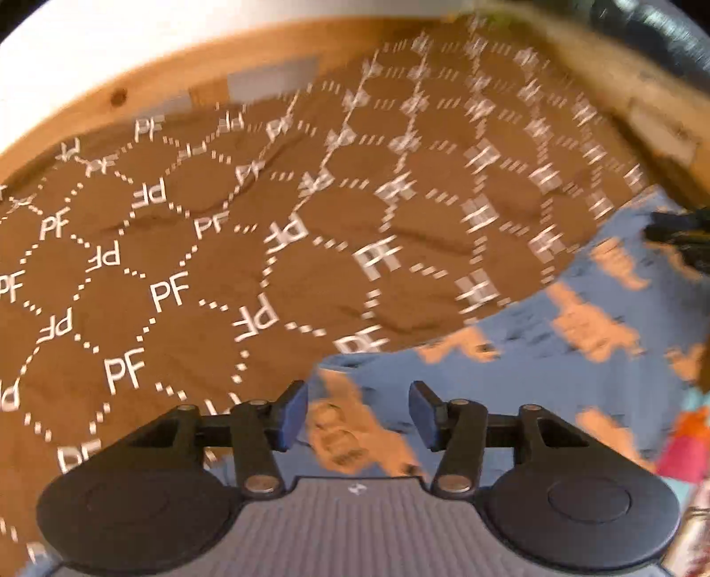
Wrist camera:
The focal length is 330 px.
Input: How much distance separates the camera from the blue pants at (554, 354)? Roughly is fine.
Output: 21cm.
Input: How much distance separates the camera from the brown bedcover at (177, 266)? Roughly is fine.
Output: 23cm.
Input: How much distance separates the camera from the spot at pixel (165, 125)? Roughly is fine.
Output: 28cm.
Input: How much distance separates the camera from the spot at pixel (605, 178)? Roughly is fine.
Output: 28cm.
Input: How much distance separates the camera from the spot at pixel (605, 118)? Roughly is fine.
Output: 29cm.
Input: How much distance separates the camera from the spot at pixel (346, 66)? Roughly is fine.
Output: 36cm.
